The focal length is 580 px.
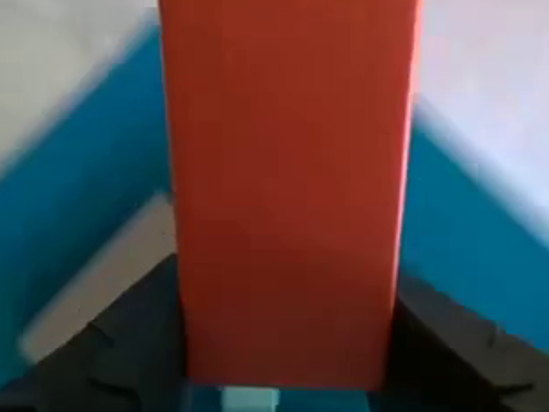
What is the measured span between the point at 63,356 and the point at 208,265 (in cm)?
2.3

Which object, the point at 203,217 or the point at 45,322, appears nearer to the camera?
the point at 203,217

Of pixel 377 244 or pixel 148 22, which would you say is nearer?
pixel 377 244

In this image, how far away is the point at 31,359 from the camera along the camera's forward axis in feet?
0.590

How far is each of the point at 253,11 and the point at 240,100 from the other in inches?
0.42

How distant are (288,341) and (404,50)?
4.3 cm

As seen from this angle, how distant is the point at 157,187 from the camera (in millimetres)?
191

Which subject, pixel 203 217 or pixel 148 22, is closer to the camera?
pixel 203 217

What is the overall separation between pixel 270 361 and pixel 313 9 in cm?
5.0

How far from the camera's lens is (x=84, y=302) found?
0.183 m

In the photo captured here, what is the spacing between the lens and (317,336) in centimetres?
8.4

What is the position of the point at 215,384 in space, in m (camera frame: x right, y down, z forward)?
(-0.009, 0.027, 0.087)

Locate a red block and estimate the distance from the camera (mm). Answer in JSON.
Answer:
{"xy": [288, 157], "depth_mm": 74}

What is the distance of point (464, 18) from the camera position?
0.221 meters

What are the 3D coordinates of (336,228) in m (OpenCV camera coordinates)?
(0.008, 0.003, 0.078)

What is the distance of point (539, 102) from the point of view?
0.723ft

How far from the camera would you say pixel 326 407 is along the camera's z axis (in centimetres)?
18.9

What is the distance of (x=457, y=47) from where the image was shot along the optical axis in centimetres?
21.9
